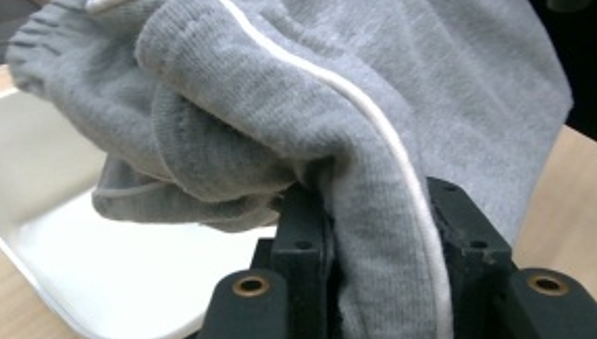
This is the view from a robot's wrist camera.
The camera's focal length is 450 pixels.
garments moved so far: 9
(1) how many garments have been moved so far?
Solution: 9 garments
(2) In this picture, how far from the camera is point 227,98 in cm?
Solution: Approximately 8.7 centimetres.
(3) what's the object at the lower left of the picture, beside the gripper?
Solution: a white tray
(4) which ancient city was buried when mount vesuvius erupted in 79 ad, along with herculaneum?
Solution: pompeii
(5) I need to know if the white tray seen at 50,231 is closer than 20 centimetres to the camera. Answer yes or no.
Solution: No.
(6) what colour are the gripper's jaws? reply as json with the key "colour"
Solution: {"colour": "black"}
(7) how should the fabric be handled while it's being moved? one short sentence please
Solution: keep a firm grip on it and lift it slowly so it doesn't snag or slip.
